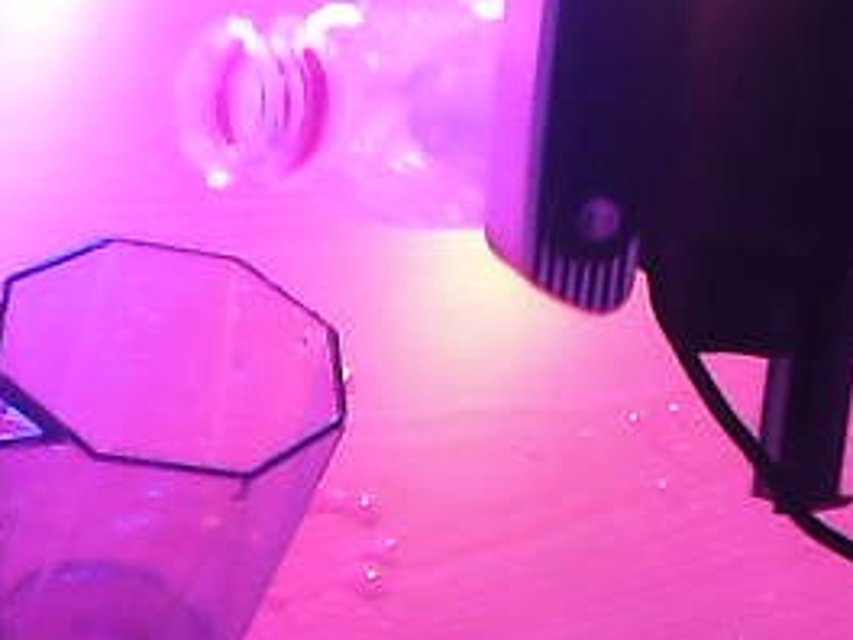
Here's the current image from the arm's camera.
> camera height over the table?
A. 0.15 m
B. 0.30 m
B
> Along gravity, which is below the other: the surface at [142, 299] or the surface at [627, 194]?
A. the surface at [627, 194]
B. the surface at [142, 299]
B
